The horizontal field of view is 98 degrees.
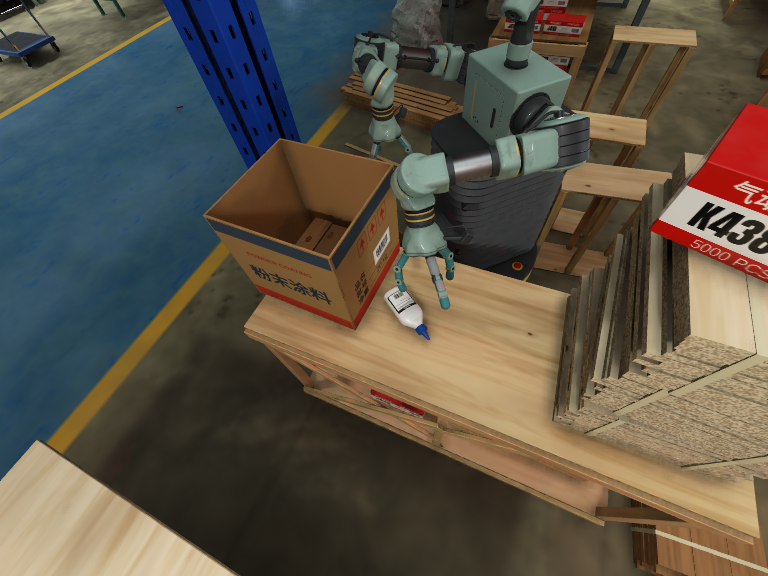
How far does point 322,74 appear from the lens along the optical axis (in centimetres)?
329.1

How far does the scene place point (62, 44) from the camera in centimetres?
435.7

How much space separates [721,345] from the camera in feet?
1.19

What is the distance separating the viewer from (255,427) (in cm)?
151.4

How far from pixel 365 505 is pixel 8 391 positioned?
1935 millimetres

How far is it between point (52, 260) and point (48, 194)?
0.80 m

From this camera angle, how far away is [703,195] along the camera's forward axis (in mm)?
379

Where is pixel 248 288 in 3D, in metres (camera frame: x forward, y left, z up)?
(1.943, 0.791, -0.003)

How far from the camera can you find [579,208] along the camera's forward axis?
205.7 cm

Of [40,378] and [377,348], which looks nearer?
[377,348]

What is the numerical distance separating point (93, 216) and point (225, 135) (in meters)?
1.17

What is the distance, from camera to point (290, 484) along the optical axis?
4.520 ft

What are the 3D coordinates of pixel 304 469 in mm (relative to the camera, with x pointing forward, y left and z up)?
(1404, 335, -765)

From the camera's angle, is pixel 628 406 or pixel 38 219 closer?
pixel 628 406

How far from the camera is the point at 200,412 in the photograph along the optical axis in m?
1.57

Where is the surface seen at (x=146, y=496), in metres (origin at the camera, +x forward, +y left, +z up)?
(1.400, 0.999, -0.877)

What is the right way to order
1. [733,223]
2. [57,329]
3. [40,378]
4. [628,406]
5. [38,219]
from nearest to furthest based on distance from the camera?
[733,223] → [628,406] → [40,378] → [57,329] → [38,219]

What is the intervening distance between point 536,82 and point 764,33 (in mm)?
4036

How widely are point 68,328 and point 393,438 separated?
194.4 centimetres

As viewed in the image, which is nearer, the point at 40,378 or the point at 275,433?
the point at 275,433

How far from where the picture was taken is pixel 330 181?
91.8cm

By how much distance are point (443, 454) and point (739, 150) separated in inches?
48.17

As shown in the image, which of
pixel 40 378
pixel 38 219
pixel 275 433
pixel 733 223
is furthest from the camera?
pixel 38 219
